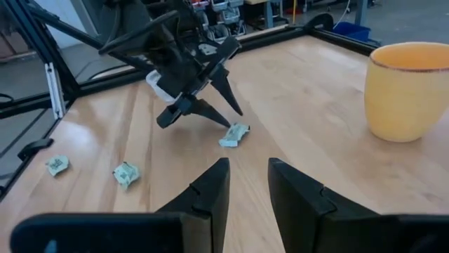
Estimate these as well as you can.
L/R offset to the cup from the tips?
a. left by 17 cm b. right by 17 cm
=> b. right by 17 cm
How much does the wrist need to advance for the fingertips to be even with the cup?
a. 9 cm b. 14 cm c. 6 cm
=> b. 14 cm
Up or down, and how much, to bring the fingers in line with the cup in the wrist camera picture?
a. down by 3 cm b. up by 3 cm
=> b. up by 3 cm
